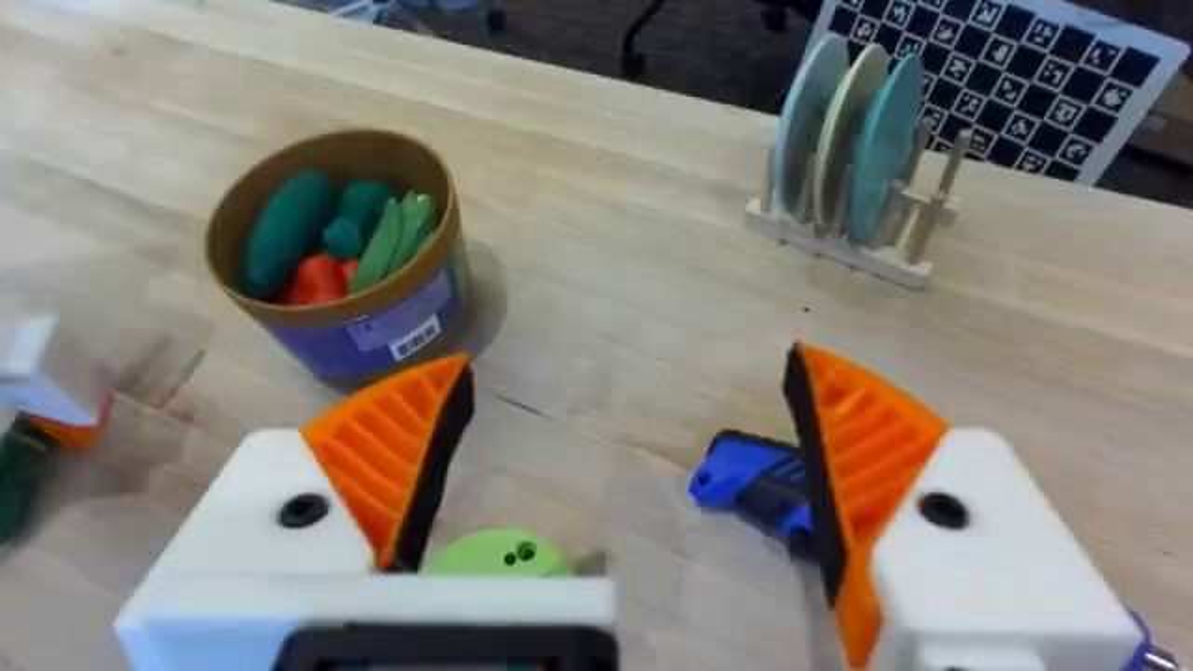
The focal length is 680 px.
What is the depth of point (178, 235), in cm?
51.7
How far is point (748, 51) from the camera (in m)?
1.981
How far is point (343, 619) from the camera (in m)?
0.100
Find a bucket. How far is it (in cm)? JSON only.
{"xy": [345, 252], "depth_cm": 40.9}
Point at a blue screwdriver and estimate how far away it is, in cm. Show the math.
Location: (757, 479)
Edges: (749, 523), (789, 445)
Size in pixels = sqrt((789 - 749)^2 + (523 - 445)^2) = 88 px
True size: about 4.6 cm
Depth = focal length * true size / size in pixels = 680 * 4.6 / 88 = 35.5 cm
